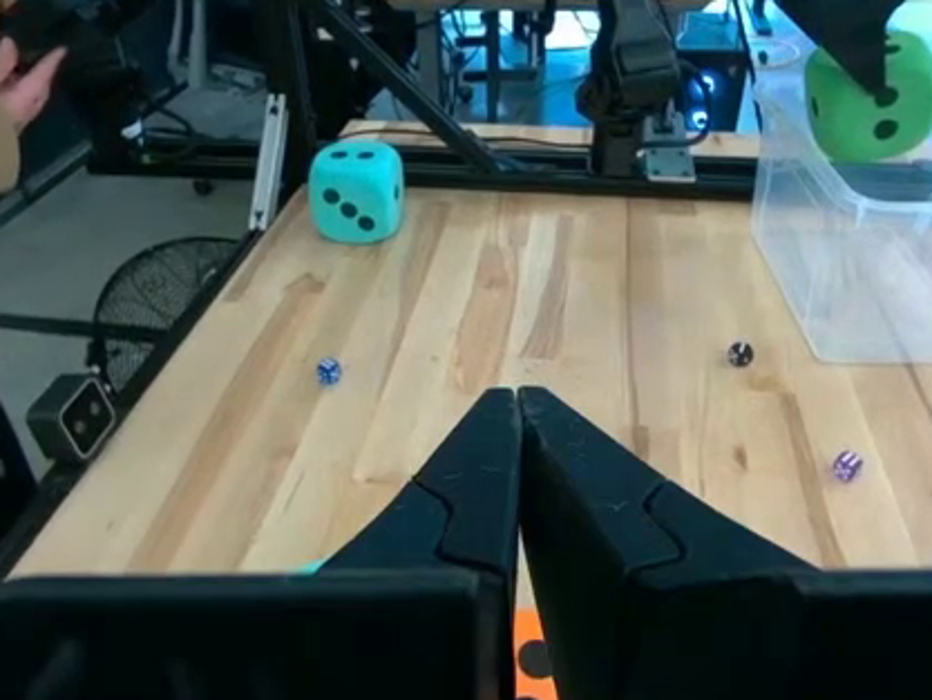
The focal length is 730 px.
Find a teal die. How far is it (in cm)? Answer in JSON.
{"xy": [356, 173], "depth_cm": 69.7}
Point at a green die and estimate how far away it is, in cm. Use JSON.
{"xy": [868, 128], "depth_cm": 55.3}
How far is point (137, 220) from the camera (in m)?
2.509
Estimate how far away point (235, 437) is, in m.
0.523
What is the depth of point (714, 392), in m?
0.544
